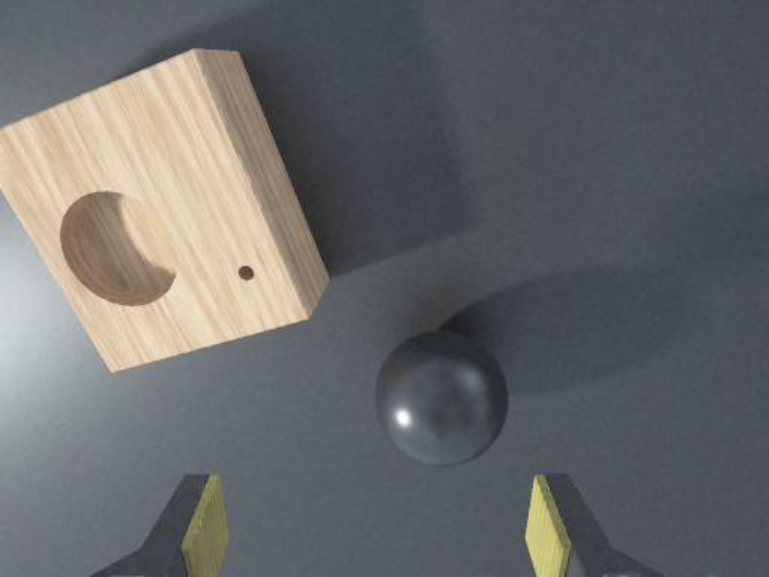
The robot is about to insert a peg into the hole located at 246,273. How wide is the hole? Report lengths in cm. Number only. 0.4
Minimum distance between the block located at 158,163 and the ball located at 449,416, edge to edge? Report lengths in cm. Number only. 2.6
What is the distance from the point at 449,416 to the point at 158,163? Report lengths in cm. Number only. 9.7
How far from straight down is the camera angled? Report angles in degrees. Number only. 24
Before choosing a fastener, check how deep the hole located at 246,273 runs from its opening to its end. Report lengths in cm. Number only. 0.5
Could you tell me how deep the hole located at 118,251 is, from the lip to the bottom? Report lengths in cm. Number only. 0.9
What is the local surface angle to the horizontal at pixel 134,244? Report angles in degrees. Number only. 0
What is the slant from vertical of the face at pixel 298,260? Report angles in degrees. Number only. 0
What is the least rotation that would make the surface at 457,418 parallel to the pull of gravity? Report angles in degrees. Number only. 68
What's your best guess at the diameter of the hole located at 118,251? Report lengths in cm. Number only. 3.2
